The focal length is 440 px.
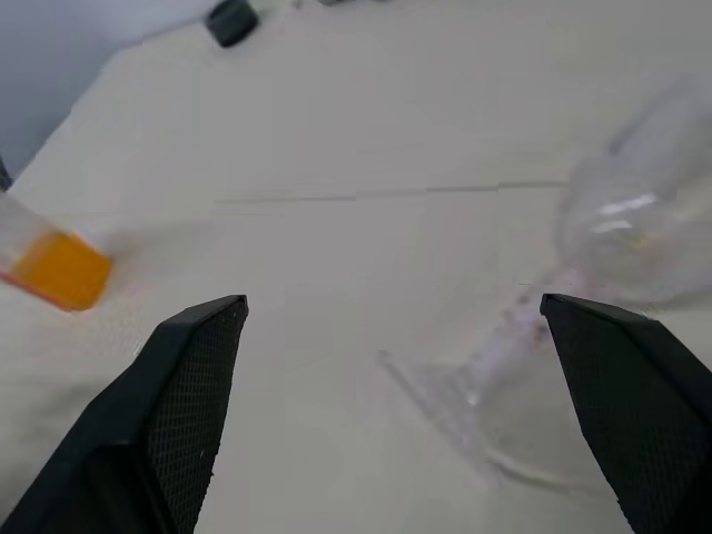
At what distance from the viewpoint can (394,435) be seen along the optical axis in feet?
0.680

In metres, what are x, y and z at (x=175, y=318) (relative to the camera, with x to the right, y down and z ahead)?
(-0.031, 0.009, 0.080)

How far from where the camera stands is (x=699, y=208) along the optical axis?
20.0 centimetres

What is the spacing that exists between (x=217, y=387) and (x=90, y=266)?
0.376m

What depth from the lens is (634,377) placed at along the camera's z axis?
71mm

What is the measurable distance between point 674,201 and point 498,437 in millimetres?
140

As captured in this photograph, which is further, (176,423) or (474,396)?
(474,396)

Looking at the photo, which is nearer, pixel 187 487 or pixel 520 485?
pixel 187 487

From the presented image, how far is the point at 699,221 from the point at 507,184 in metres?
0.095

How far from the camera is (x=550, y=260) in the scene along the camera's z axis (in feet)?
0.716

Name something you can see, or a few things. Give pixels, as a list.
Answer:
- wine glass (614,239)

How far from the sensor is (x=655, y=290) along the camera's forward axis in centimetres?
18.8

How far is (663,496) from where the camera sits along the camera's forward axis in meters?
0.064

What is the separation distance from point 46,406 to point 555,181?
395 mm

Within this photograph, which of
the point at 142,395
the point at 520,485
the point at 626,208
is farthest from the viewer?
the point at 626,208

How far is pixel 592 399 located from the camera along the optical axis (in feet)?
0.270

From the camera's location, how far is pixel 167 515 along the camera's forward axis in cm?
6.2

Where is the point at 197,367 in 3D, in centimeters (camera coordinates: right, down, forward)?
(-2.5, 1.6, 7.3)
